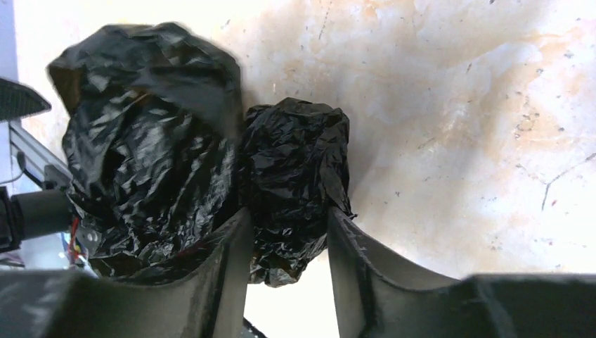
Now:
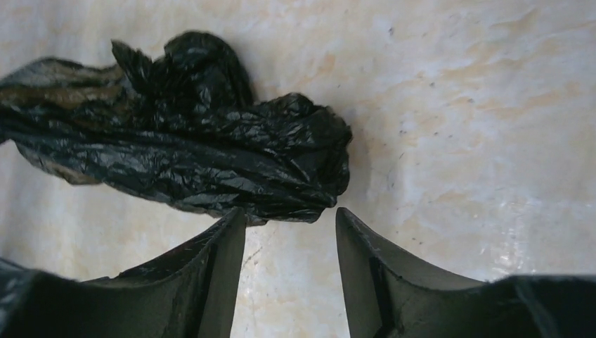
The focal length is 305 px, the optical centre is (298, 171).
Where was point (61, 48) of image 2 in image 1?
out of view
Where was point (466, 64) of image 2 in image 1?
out of view
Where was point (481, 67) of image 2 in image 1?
out of view
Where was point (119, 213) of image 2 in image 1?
hidden
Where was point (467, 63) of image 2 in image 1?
out of view
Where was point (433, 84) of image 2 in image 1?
out of view
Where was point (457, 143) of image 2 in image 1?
out of view
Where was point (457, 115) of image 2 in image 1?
out of view
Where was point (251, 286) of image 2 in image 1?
hidden
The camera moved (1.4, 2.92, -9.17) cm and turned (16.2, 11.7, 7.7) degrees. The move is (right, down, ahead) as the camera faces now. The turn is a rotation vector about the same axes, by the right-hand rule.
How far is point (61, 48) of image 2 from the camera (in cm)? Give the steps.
Match in image 1: out of view, so can't triangulate
Depth by eye ≈ 41.7 cm
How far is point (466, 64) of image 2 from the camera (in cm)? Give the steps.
Match in image 1: out of view, so can't triangulate
Depth by eye ≈ 22.1 cm
